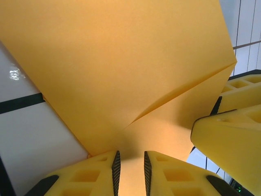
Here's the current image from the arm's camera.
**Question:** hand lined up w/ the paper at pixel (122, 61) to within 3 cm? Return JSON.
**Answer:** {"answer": false}

